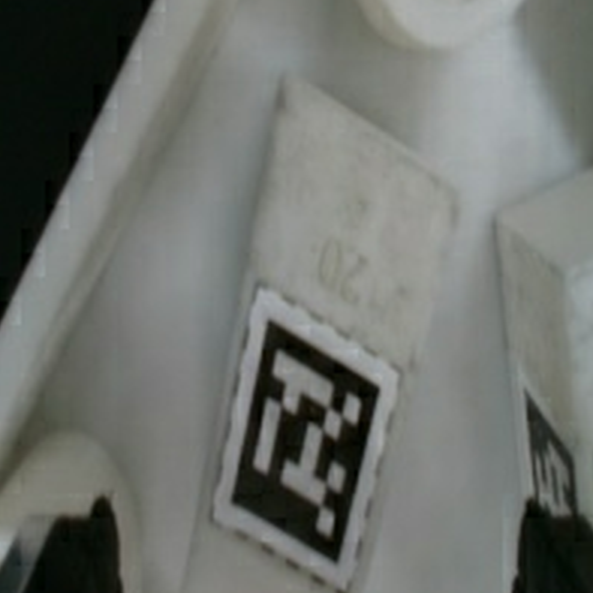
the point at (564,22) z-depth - 0.101 m
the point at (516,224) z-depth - 0.098 m
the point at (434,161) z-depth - 0.106 m
